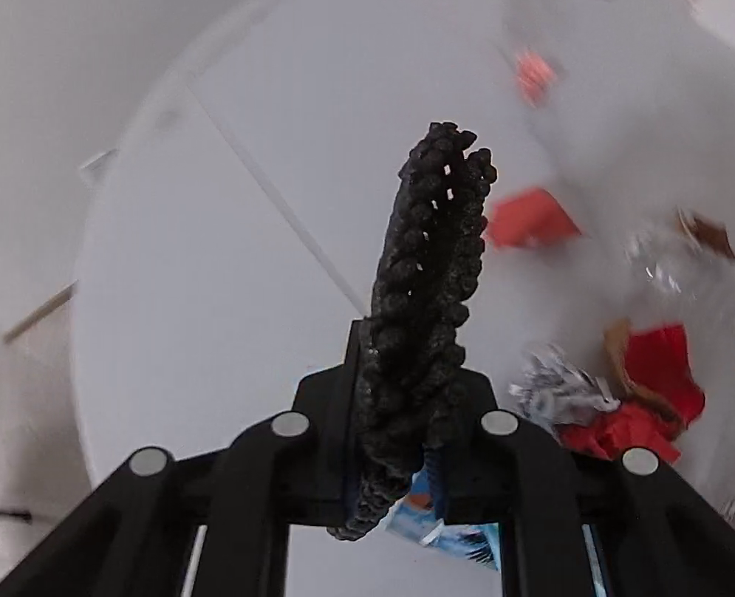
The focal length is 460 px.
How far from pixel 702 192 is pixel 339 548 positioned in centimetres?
43.3

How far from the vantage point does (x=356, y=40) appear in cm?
46.6

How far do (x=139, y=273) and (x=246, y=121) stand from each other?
18.3 cm

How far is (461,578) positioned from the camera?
0.780ft

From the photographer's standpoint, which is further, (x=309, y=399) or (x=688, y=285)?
(x=688, y=285)

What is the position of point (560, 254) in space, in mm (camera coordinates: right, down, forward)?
(148, -31, 328)

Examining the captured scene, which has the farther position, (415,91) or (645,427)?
(415,91)

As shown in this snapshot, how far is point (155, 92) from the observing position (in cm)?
45.1

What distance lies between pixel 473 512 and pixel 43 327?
151.6 centimetres

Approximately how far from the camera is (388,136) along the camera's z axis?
1.291ft

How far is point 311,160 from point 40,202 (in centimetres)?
96.3

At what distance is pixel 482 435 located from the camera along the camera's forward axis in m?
0.08

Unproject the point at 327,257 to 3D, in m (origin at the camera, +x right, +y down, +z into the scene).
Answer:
(-0.030, -0.031, 0.341)

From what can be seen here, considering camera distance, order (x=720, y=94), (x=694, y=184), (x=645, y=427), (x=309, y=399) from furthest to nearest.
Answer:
(x=720, y=94), (x=694, y=184), (x=645, y=427), (x=309, y=399)

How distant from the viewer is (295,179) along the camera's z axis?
37.7 cm

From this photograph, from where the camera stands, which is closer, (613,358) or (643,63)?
(613,358)

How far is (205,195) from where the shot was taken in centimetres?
37.7

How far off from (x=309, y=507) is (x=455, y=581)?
22.2cm

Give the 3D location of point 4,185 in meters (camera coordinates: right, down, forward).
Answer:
(-0.887, -0.227, 0.816)

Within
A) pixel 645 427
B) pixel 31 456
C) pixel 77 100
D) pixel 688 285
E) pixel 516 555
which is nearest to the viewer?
pixel 516 555

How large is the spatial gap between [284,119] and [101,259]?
21.9 centimetres

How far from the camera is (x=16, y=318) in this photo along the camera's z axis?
1.13 metres

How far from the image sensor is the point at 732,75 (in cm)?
42.5
